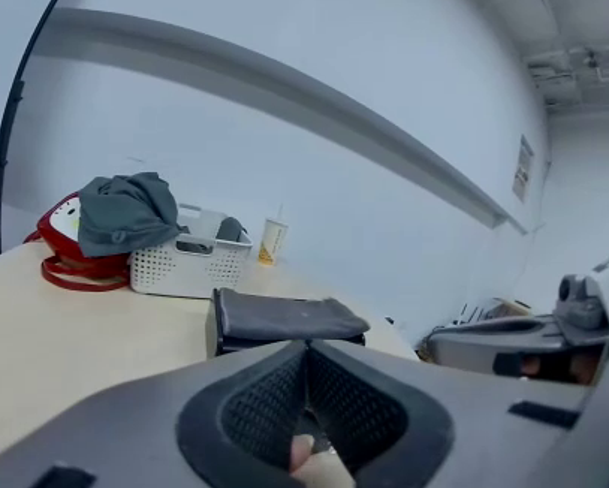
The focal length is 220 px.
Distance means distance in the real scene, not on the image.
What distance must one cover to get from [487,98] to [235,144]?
1702 mm

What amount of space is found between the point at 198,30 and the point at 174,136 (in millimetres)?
408

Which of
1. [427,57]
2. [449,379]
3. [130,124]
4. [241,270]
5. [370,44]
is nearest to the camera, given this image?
[449,379]

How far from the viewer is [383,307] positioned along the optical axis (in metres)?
1.43

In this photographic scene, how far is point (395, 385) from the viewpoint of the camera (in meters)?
0.07

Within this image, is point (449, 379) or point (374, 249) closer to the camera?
point (449, 379)

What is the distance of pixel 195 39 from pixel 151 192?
0.71m

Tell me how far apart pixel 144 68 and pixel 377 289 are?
1.63 metres

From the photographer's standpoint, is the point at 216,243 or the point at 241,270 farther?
the point at 241,270

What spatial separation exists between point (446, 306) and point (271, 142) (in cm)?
189.7

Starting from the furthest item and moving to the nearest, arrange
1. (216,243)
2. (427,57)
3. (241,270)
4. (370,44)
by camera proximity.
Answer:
(427,57), (370,44), (241,270), (216,243)

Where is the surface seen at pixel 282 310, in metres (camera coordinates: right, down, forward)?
(-0.038, 0.113, 0.375)

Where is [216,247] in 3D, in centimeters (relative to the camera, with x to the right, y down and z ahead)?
(-17.3, 0.9, 42.6)

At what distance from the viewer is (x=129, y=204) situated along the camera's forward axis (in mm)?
323

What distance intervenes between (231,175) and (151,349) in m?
0.75

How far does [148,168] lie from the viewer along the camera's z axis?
0.75m

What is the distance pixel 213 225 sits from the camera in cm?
69.4

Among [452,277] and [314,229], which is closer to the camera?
[314,229]

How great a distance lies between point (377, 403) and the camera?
0.213ft

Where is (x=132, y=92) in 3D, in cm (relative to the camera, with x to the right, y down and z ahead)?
(-67.4, -58.1, 63.6)

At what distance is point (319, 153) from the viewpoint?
0.99m

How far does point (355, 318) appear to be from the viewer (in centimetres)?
39.5

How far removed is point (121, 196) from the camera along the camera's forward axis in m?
0.32
